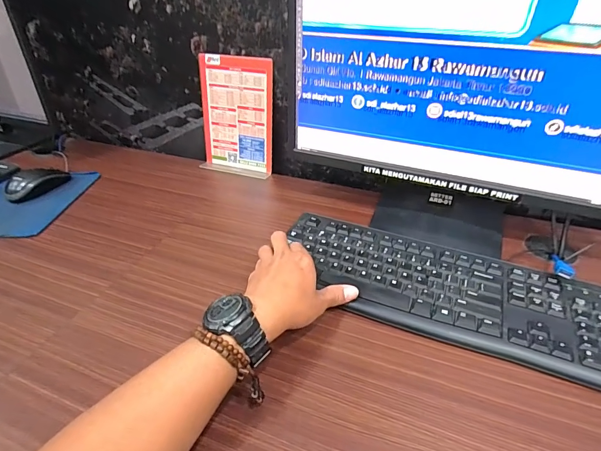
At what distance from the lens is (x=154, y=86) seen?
2.461 ft

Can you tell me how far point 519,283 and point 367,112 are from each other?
299 mm

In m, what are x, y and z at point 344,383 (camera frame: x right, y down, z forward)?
(0.044, 0.155, 0.351)

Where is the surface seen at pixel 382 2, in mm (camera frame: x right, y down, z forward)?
(101, -273, 435)

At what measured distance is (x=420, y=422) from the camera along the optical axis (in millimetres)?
322

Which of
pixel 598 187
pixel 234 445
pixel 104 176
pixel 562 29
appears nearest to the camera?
pixel 234 445

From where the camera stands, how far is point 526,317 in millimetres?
391

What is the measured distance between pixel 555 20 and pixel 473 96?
0.338ft

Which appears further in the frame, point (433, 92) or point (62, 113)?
point (62, 113)

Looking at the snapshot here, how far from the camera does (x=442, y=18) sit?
419mm

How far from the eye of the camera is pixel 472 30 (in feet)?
1.352

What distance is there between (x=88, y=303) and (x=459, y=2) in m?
0.555

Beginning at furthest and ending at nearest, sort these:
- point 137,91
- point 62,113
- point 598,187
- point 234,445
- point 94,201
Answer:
1. point 62,113
2. point 137,91
3. point 94,201
4. point 598,187
5. point 234,445

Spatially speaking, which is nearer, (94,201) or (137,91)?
(94,201)

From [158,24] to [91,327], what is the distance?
1.870ft

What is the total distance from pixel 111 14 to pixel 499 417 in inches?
34.94

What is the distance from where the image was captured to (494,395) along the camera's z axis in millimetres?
338

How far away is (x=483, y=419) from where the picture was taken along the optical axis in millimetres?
324

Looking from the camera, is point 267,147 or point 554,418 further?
point 267,147

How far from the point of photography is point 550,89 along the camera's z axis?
16.12 inches

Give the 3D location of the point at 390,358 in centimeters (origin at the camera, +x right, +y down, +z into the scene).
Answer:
(9.4, 13.9, 37.1)

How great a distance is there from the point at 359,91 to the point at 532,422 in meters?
0.428

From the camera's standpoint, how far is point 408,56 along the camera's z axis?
453 millimetres
